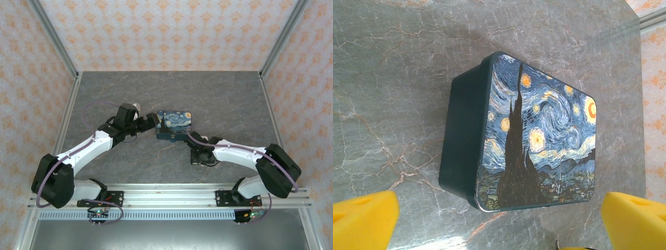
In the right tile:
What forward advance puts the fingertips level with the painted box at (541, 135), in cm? Roughly 10.1 centimetres
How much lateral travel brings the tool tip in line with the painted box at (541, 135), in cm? 3.9 centimetres right
